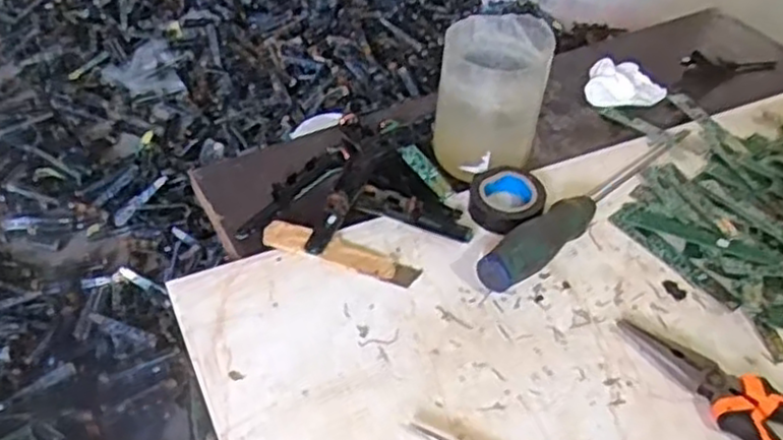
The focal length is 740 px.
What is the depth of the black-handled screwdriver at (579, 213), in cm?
53.1
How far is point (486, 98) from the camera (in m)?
0.515
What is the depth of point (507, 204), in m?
0.522
